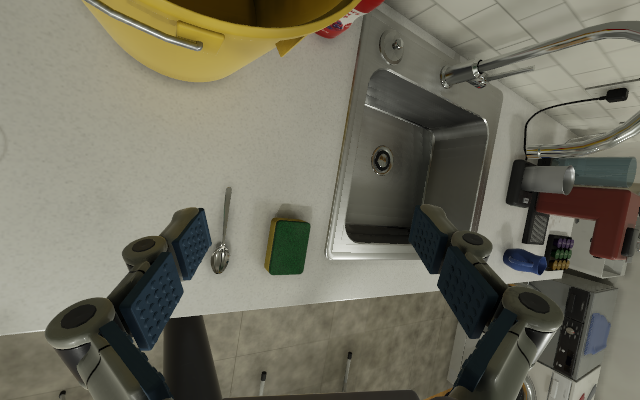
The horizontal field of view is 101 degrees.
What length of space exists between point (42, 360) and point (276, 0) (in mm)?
1519

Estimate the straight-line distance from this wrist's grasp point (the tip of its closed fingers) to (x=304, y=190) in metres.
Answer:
0.353

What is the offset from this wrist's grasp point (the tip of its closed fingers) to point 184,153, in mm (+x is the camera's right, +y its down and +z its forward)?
(-193, -80, 245)

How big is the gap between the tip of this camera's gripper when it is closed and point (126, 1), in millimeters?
174

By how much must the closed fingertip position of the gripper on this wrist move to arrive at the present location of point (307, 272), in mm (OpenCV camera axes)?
(-20, 130, 377)

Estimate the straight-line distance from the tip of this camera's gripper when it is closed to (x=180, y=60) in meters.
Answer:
0.234

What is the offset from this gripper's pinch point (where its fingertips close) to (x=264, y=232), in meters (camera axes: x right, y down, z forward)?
(-0.093, 0.044, 0.322)

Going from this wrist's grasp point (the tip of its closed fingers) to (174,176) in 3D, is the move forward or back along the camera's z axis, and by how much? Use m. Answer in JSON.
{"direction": "forward", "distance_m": 0.242}

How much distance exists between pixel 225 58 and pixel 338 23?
26.2 cm

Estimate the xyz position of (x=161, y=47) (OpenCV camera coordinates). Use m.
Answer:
(-0.139, -0.133, 0.230)

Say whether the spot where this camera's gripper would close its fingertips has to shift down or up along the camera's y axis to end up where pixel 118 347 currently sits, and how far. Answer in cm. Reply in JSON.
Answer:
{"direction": "down", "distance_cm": 2.5}

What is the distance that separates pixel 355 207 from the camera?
773 millimetres

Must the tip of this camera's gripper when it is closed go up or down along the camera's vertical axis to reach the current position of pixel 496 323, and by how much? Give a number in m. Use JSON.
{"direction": "down", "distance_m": 0.023}

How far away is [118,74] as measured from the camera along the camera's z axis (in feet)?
1.104

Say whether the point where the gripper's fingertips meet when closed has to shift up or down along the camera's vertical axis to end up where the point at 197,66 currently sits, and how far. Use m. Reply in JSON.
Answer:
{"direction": "up", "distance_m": 0.152}

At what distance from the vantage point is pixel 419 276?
27.26 inches

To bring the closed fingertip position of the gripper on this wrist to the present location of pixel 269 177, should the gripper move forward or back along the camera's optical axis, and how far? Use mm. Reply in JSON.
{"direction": "forward", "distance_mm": 314}

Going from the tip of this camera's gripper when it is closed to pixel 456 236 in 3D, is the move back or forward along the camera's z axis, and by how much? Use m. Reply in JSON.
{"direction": "back", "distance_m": 0.029}

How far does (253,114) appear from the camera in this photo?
1.401ft

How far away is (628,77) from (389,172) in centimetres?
60.6
